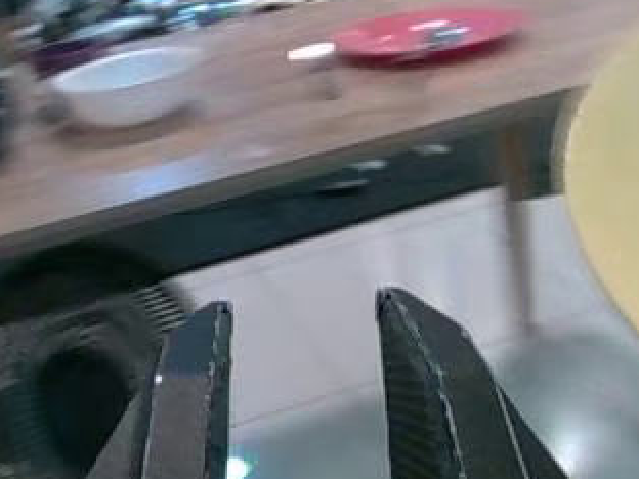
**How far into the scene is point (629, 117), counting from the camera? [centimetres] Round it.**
22

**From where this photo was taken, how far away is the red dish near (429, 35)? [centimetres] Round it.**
85

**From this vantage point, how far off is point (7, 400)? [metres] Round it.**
0.73

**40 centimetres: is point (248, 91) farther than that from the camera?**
yes

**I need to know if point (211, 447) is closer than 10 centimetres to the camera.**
yes

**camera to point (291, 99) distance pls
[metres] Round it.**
0.76

